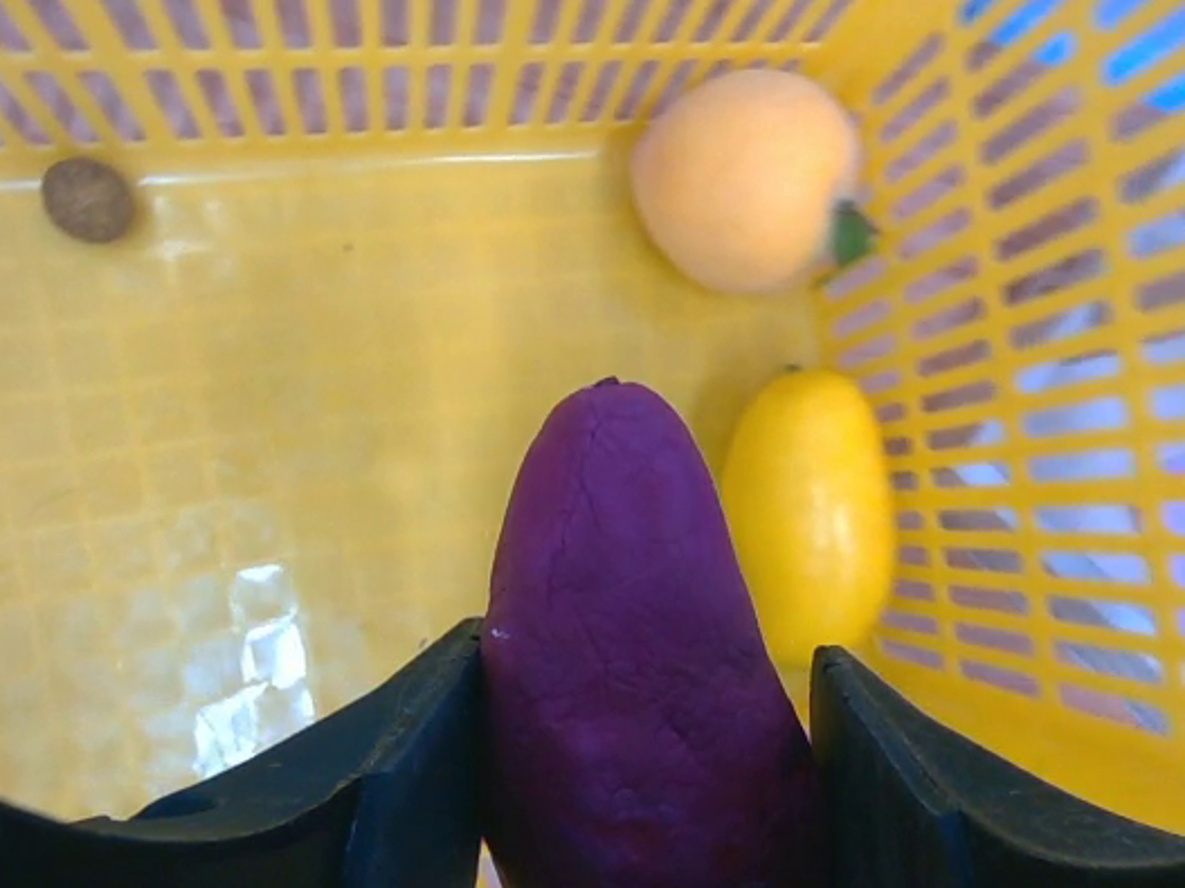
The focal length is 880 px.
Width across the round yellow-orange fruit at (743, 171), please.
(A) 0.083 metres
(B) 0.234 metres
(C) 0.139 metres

A

